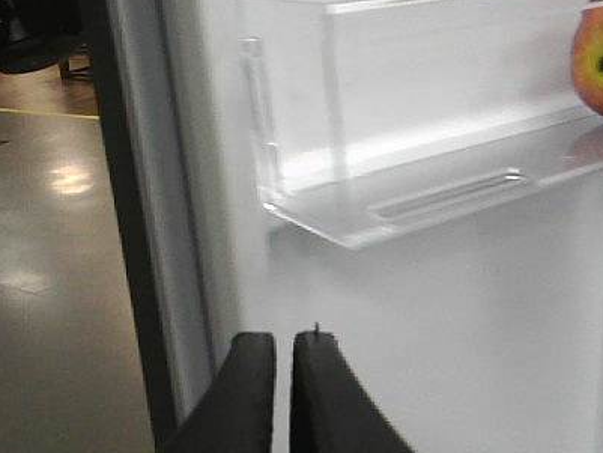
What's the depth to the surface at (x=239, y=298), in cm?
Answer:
27.5 cm
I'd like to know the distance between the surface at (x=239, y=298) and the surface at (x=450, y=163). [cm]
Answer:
13.5 cm
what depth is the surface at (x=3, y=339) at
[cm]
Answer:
239.9 cm
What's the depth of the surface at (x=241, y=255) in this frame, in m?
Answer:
0.270 m
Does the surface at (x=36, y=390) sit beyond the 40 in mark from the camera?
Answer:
Yes
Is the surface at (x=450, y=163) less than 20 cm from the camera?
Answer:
No
